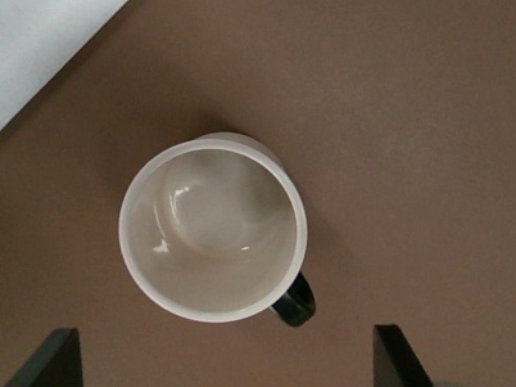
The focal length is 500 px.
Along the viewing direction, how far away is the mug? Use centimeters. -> 33.4 cm
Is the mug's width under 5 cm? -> no
